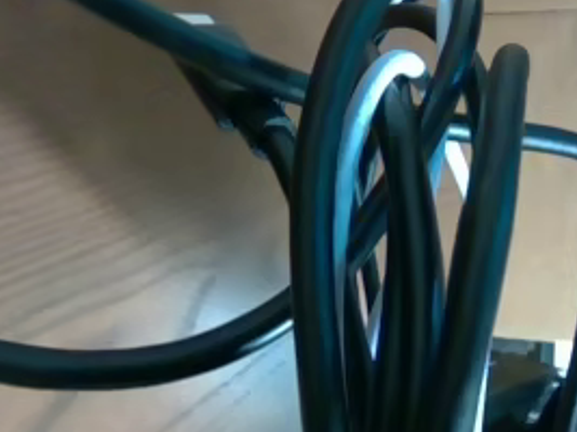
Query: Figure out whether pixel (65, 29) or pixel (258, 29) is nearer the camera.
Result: pixel (65, 29)
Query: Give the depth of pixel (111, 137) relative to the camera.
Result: 32.9 centimetres
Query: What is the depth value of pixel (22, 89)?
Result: 28.6 centimetres
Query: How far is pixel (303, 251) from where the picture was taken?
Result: 8.3 centimetres
